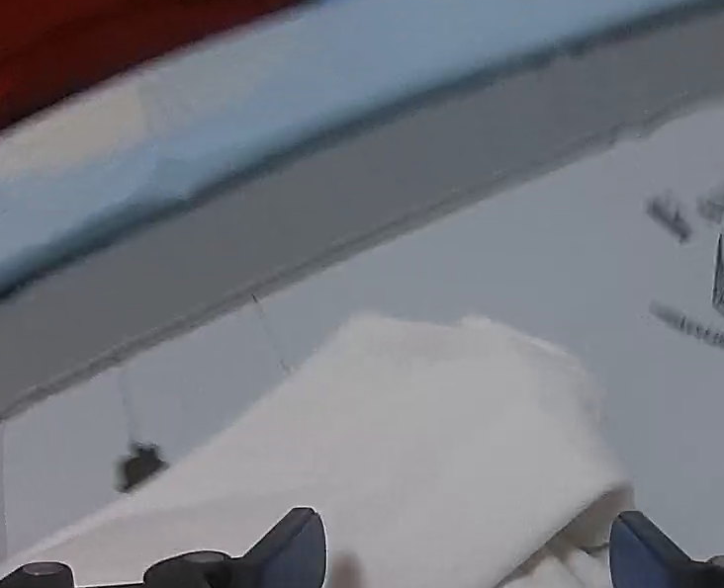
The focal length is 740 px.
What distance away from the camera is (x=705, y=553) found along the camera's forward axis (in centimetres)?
17.7

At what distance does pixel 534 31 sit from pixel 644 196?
0.16 meters

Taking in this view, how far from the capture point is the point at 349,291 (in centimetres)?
29.6

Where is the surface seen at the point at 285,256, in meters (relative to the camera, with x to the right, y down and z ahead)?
(-0.034, -0.017, 0.324)

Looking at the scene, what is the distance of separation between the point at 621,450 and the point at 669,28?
0.31 m

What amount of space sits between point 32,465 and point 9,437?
0.03m

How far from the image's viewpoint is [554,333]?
9.92 inches

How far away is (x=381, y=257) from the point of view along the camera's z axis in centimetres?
30.7

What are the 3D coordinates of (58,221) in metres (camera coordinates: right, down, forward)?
(-0.164, -0.040, 0.371)

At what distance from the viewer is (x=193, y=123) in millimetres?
407

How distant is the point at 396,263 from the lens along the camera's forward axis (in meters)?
0.30

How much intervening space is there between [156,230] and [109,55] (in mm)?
206

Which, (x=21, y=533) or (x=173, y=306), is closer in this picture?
(x=21, y=533)

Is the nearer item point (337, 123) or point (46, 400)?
point (46, 400)

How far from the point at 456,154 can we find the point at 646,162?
0.09 m

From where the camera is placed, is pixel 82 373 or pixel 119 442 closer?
pixel 119 442

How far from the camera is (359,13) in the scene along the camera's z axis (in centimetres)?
46.7

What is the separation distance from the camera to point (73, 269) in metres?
0.36

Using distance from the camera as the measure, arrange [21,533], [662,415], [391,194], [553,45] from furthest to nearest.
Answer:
[553,45]
[391,194]
[21,533]
[662,415]

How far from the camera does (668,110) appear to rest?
340 mm

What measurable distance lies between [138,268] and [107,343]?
49 mm

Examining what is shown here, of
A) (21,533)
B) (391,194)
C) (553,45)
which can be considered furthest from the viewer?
(553,45)

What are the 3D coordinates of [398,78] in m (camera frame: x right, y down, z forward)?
(0.017, -0.119, 0.393)
